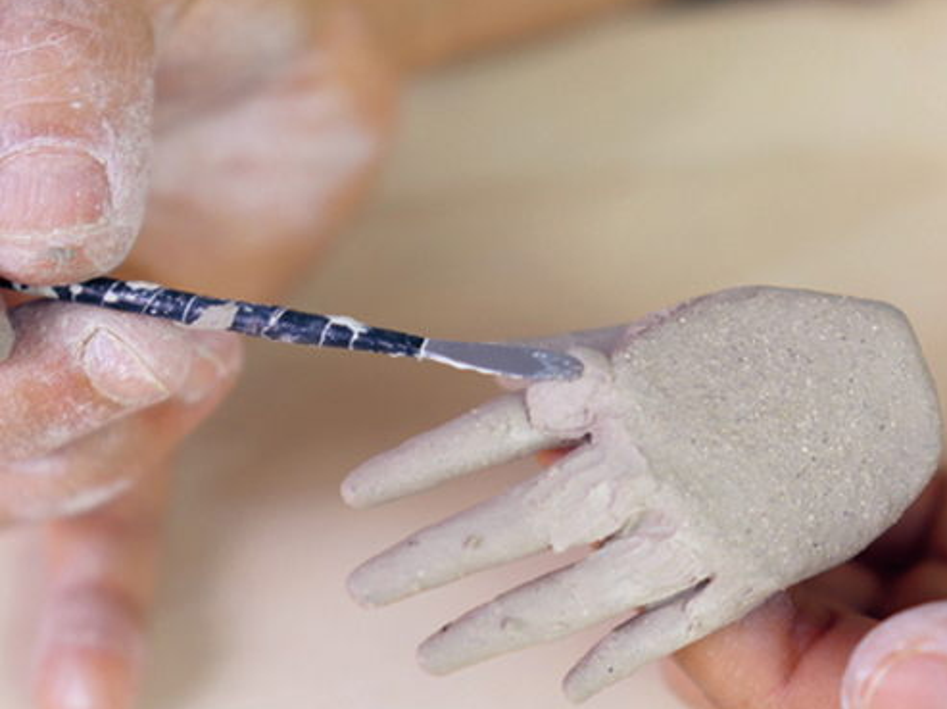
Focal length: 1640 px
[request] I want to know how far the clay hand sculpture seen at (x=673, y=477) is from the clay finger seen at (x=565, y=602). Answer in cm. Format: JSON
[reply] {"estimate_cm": 2.1}
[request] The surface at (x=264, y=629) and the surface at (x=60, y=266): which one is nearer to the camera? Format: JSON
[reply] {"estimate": "surface at (x=60, y=266)"}
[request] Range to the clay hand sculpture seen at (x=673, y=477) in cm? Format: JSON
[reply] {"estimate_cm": 21.4}
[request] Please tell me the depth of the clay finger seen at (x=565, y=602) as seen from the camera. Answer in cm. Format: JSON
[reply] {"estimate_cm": 21.1}
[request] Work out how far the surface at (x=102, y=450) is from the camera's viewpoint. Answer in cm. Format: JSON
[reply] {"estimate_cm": 24.2}
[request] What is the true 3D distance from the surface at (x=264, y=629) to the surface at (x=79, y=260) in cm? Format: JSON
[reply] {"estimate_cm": 7.8}
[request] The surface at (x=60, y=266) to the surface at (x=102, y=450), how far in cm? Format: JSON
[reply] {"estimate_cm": 3.5}
